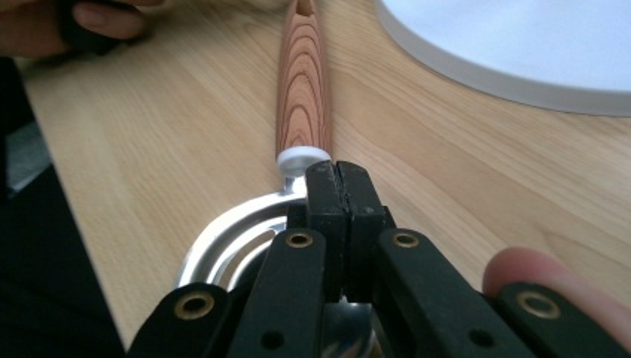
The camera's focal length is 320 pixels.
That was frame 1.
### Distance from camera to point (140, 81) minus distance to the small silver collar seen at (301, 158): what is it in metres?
0.074 m

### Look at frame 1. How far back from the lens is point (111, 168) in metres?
0.150 m

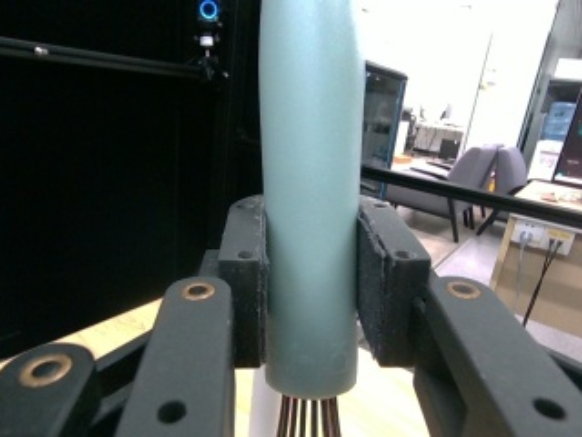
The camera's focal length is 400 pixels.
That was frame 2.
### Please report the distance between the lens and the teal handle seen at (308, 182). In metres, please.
0.087 m

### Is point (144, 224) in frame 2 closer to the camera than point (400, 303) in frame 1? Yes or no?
No

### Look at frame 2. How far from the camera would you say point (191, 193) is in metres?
1.503 m

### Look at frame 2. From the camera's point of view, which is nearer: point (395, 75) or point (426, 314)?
Point (426, 314)

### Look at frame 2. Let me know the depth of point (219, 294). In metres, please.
0.070 m

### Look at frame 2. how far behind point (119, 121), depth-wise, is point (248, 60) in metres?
0.195 m

